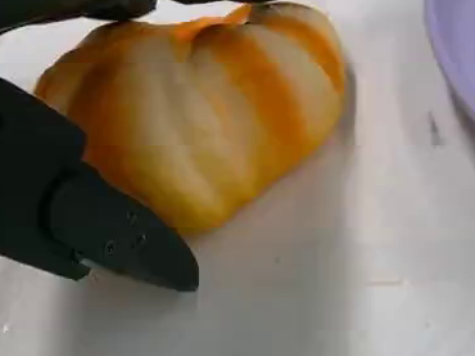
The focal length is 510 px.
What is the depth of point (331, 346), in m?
0.118
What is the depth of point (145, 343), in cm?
13.4
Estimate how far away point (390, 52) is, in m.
0.178
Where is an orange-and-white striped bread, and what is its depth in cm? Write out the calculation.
Location: (202, 111)
Endpoints: (156, 23), (277, 179)
Size in the image = √((277 - 156)² + (179 - 23)²) = 197 px
True size ≈ 5.7 cm
Depth = focal length · true size / size in the image = 510 · 5.7 / 197 = 14.8 cm
